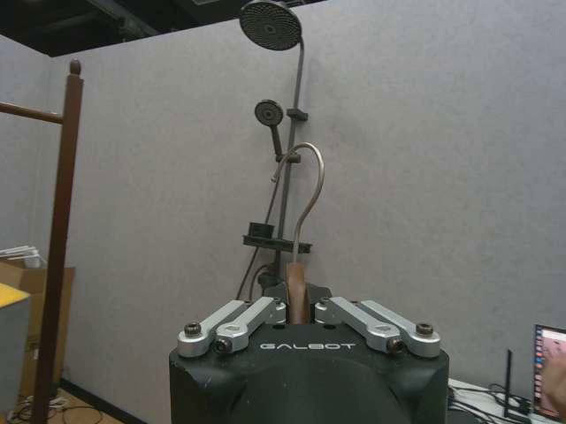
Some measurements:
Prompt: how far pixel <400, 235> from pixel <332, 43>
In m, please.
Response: 0.822 m.

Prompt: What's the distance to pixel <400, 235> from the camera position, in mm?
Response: 1078 mm.

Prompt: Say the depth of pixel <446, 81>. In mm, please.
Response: 1059 mm.

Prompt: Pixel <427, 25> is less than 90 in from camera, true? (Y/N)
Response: Y.

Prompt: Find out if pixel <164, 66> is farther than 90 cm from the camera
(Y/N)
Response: Y.

